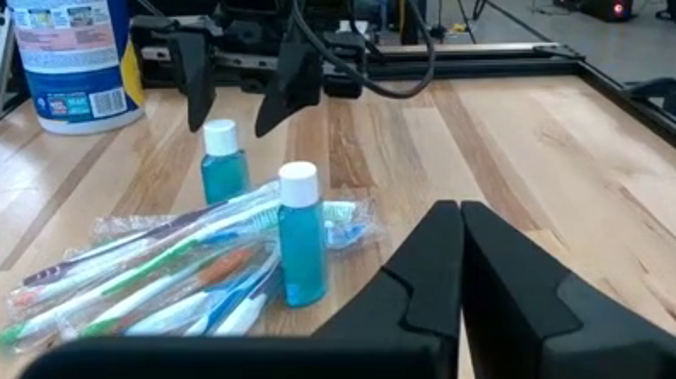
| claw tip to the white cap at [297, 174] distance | 230 millimeters. |
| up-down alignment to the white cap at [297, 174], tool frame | Down 84 millimeters. |
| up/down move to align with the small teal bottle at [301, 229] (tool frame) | Down 118 millimeters. |
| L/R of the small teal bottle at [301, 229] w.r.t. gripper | Left. |
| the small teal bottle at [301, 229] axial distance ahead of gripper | 196 millimeters. |
